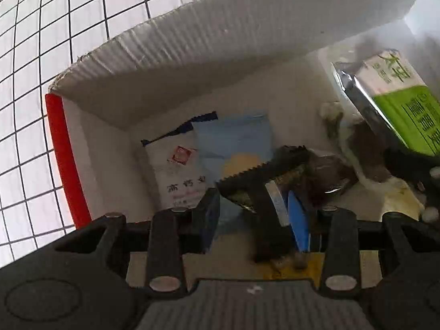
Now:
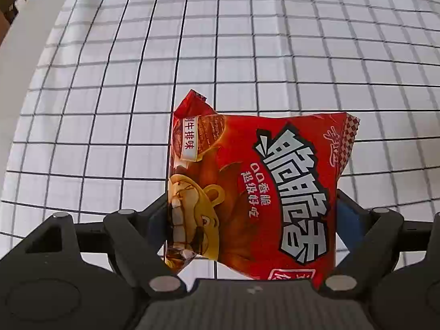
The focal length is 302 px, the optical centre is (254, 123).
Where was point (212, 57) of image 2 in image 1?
out of view
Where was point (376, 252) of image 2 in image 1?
on the gripper
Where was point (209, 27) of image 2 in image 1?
out of view
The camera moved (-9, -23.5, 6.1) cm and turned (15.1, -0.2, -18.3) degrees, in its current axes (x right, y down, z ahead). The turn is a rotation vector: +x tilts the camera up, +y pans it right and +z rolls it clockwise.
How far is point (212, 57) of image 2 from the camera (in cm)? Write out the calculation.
Match in image 1: out of view, so can't triangulate
Depth: about 35.9 cm
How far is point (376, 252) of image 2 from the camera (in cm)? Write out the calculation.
Match in image 1: it moves with the camera, so can't triangulate
Depth: about 6.9 cm
